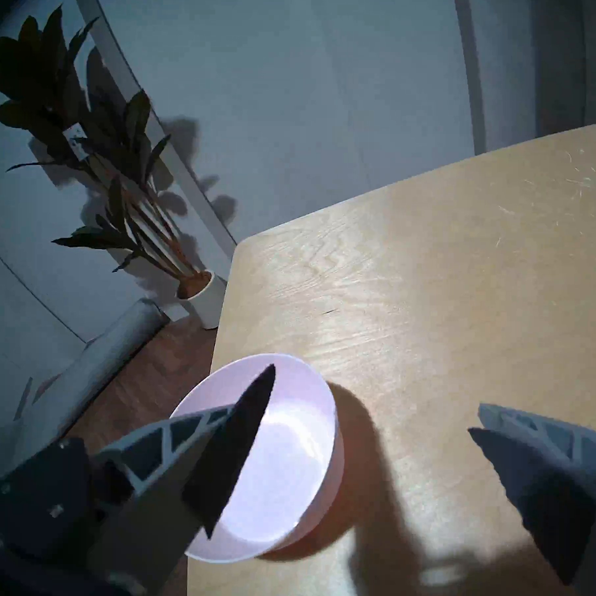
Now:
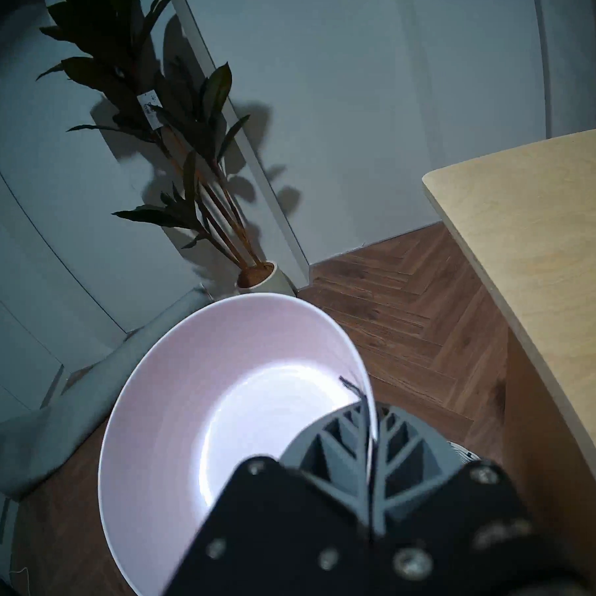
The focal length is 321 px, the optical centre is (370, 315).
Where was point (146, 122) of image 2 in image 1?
[73, 155]
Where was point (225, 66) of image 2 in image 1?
[142, 92]
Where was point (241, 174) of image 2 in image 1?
[170, 190]
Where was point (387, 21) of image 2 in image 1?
[304, 28]
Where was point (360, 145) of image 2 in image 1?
[289, 152]
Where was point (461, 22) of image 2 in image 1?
[374, 25]
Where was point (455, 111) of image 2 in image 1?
[376, 116]
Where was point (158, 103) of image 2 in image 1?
[83, 134]
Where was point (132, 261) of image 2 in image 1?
[82, 276]
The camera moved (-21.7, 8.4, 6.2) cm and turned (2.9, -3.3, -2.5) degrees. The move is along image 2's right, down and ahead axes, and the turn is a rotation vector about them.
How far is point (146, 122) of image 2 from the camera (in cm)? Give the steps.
Same point in image 1: (73, 155)
Lens distortion: too large to triangulate
Depth by eye ≈ 93.9 cm
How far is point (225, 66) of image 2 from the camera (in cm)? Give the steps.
Same point in image 1: (142, 92)
Lens distortion: too large to triangulate
Depth by eye ≈ 95.0 cm
